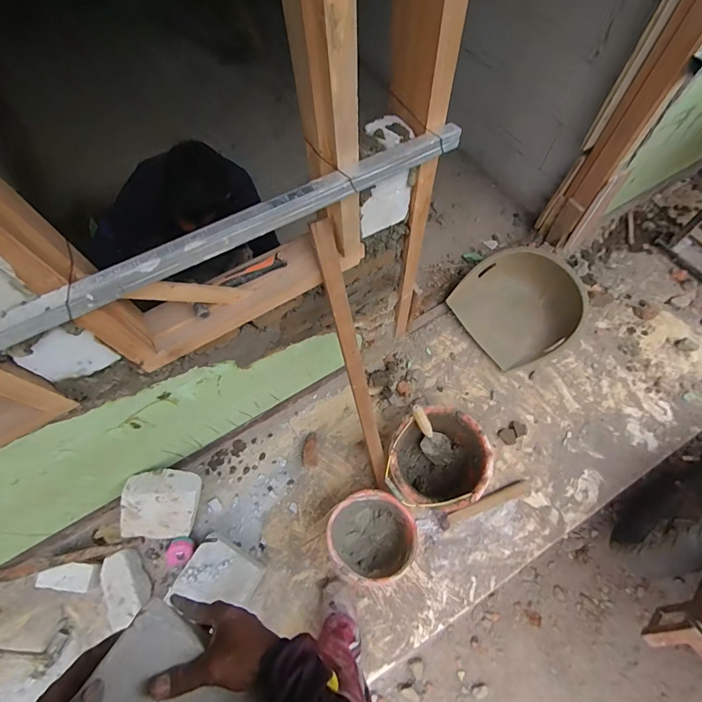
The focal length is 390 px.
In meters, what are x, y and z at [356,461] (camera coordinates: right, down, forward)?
(0.021, 0.387, 1.362)

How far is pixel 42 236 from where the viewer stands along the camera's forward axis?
0.500m

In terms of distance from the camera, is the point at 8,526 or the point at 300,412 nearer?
the point at 8,526

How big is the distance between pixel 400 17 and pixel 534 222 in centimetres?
137.6

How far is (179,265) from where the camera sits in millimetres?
564

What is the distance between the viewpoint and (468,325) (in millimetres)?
1545

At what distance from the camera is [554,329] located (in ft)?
4.997

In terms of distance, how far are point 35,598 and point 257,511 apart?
2.536 feet

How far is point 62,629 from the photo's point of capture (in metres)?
1.235

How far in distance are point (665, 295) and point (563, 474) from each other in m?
0.917

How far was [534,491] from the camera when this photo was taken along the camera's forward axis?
130.4 centimetres

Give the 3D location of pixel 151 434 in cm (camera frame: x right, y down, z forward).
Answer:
(-52.6, 22.1, 103.2)

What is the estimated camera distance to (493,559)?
123.6cm

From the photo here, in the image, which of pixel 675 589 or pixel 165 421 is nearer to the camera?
pixel 165 421

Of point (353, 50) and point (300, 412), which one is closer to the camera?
point (353, 50)

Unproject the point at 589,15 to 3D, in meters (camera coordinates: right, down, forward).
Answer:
(0.754, -1.059, 1.235)

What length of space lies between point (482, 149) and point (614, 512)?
1.604 metres

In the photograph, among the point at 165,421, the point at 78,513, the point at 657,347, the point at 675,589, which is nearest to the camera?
the point at 165,421

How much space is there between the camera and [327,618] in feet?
3.729

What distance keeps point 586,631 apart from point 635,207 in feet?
5.743

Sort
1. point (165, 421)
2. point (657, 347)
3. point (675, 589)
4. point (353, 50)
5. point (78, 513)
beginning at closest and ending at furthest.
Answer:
point (353, 50) → point (165, 421) → point (78, 513) → point (675, 589) → point (657, 347)

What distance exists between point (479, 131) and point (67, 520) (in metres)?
2.160

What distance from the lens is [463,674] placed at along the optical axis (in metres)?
1.271
